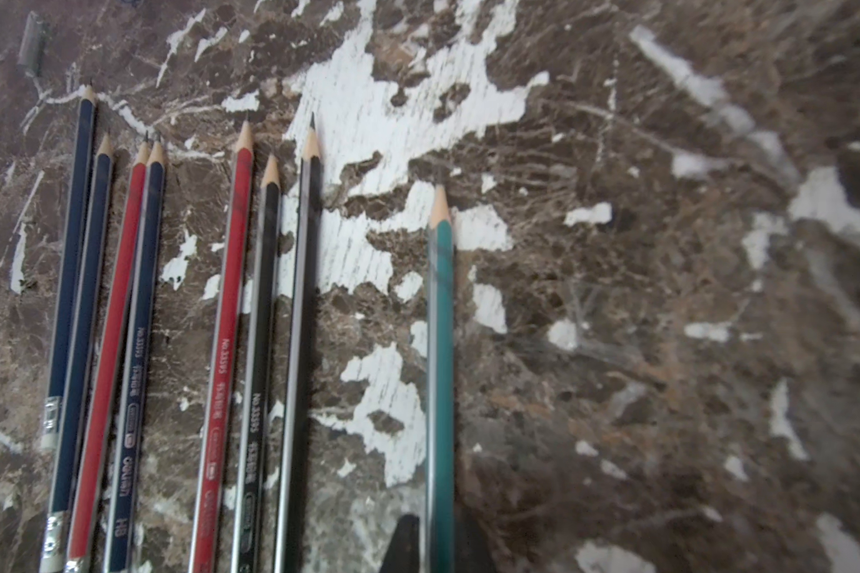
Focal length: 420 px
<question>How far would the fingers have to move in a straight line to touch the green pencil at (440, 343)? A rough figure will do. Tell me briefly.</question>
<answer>The Euclidean distance from the gripper fingertips to the green pencil at (440, 343) is 4 cm.</answer>
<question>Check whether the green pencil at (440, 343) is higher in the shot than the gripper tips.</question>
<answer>Yes.</answer>
